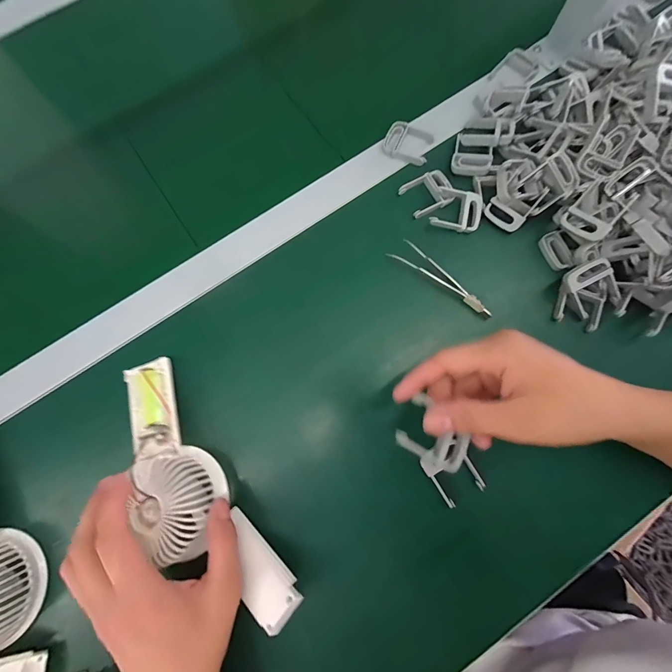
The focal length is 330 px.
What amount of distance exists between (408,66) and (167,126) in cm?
49.0

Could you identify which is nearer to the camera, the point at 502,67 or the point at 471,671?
the point at 471,671

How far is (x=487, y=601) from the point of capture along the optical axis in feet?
1.214

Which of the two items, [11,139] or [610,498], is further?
[11,139]

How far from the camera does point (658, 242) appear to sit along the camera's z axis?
27.6 cm

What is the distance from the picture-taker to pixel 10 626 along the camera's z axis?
0.260 m

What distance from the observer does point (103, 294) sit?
619mm

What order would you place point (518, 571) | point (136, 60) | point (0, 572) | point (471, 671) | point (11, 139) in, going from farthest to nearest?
point (136, 60) > point (11, 139) > point (518, 571) > point (471, 671) > point (0, 572)

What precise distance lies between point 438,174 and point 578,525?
1.317ft

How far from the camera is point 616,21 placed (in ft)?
1.232

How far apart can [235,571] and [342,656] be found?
0.188 metres

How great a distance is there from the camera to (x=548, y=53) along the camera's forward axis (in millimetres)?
381

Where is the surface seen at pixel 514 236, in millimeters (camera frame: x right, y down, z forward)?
(179, -100, 329)

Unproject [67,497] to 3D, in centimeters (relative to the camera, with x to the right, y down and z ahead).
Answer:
(-25.7, 15.4, 31.4)

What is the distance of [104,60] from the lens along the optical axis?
0.589 metres

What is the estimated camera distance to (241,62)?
0.653 meters

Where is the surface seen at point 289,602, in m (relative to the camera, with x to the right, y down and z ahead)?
(-0.034, 0.196, 0.241)

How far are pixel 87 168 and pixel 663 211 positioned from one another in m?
0.860

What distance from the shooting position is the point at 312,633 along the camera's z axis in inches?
13.06

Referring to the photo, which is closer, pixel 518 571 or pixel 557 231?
pixel 557 231

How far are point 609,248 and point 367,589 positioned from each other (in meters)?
0.440

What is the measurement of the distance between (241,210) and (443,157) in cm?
53.8

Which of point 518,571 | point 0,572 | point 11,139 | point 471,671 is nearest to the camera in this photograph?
point 0,572
